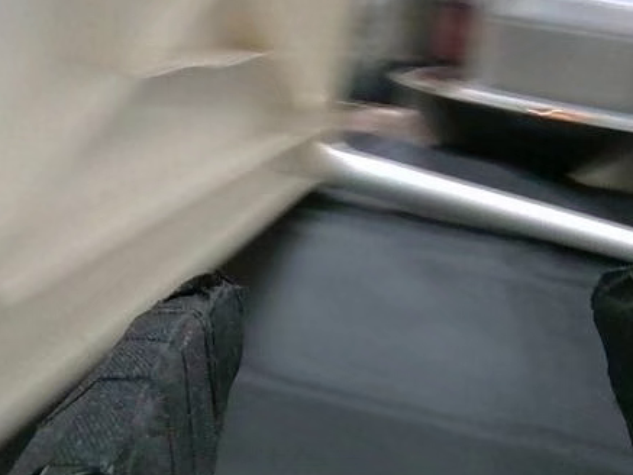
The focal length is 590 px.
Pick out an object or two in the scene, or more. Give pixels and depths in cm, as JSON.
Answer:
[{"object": "tabletop", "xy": [396, 313], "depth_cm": 39.5}]

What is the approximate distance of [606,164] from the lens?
2.648ft

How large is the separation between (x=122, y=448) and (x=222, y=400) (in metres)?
0.03

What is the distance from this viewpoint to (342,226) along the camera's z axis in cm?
52.5

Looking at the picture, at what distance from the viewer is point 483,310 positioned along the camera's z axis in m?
0.41

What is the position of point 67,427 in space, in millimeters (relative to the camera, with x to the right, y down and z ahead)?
(-27, 21, 66)

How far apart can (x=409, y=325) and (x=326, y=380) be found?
8.8cm

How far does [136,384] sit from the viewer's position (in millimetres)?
71

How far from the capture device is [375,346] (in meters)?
0.35

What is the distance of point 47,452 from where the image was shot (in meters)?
0.06

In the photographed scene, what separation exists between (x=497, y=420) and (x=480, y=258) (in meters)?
0.22

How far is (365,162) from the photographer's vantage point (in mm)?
600

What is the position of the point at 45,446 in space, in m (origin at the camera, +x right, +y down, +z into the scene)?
(-0.029, 0.022, 0.065)

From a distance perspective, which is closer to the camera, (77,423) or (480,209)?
(77,423)

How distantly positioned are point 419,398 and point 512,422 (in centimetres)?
5.0

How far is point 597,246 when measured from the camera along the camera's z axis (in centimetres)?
54.1

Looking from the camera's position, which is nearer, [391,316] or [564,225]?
[391,316]
